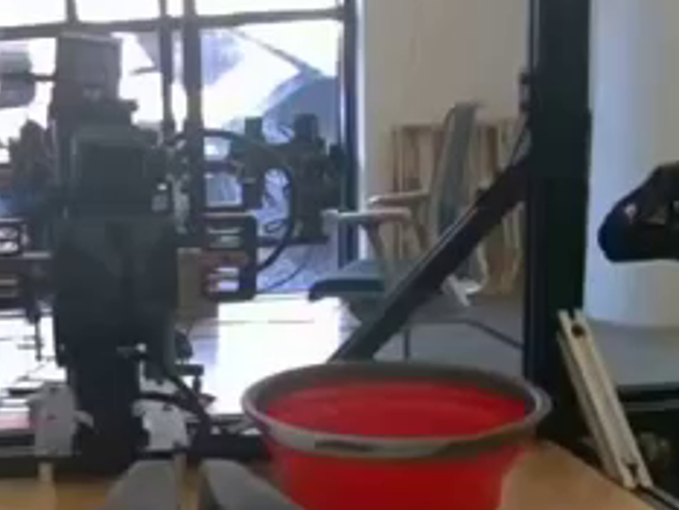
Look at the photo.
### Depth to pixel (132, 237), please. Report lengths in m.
I'd estimate 0.58 meters.

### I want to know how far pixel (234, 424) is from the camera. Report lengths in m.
It's 0.78 meters away.

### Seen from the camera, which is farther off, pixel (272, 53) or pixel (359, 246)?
My answer is pixel (272, 53).

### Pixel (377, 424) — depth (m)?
I'd estimate 0.75 meters.

